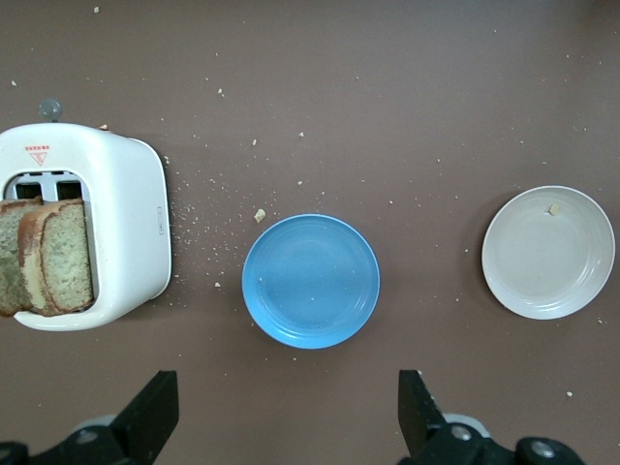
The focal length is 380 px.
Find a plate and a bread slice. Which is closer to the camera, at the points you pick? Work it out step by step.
Plate: at (549, 244), depth ~ 55.5 cm
Bread slice: at (54, 263), depth ~ 34.2 cm
Depths: 34.2 < 55.5
Closer to the camera: bread slice
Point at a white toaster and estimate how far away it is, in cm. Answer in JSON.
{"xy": [54, 162], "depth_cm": 38.1}
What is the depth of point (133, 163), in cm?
44.2
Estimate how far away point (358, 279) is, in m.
0.553
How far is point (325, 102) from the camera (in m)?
0.537
